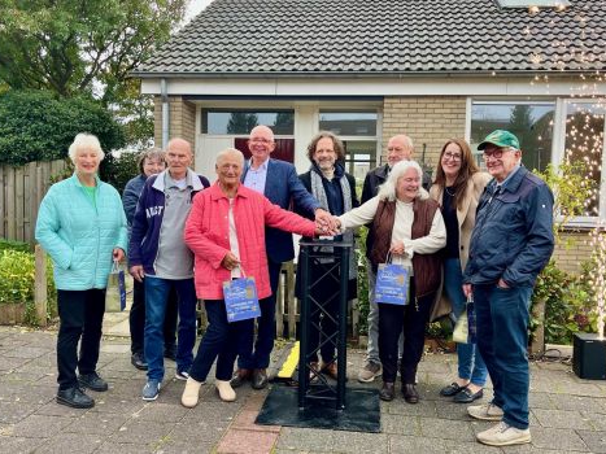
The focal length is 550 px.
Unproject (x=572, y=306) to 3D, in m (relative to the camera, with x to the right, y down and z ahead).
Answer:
(2.60, 0.77, 5.38)

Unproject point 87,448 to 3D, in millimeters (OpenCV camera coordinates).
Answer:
(-1318, 1353, 3371)

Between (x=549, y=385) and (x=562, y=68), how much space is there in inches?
225

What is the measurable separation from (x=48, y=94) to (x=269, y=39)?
565cm

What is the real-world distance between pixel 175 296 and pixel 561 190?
14.5 feet

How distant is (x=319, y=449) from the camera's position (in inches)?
134

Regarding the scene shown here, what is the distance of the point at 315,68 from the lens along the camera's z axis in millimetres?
9004

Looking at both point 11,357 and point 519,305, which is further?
point 11,357

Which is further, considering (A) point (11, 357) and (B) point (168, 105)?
(B) point (168, 105)

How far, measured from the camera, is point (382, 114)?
959 cm

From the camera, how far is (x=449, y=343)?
545 cm

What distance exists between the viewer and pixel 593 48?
29.6ft

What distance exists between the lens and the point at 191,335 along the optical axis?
14.5ft

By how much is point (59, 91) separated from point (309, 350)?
14.1 meters

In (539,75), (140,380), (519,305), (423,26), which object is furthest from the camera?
(423,26)

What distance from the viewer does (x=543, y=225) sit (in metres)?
3.36

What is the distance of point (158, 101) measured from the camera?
9393 mm

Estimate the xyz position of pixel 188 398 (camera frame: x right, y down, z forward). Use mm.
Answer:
(-835, 1256, 4038)

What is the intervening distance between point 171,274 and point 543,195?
104 inches

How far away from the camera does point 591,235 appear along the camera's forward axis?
8.50m

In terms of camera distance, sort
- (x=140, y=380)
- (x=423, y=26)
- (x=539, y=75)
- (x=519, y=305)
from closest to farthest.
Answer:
(x=519, y=305), (x=140, y=380), (x=539, y=75), (x=423, y=26)

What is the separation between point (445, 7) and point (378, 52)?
271 cm

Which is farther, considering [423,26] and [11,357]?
[423,26]
